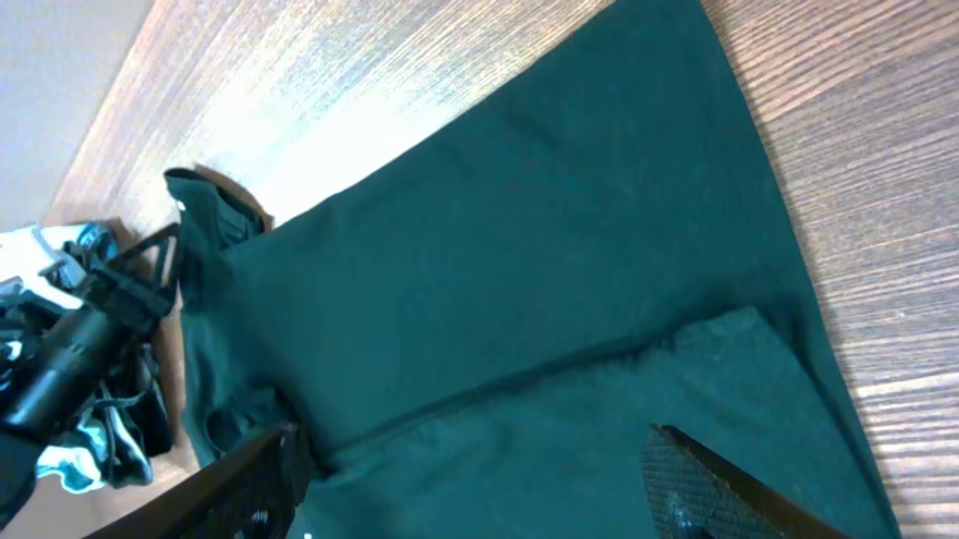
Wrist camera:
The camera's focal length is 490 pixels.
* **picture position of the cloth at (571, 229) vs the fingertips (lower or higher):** higher
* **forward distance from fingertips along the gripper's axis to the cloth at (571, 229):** 182 millimeters
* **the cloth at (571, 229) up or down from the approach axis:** down
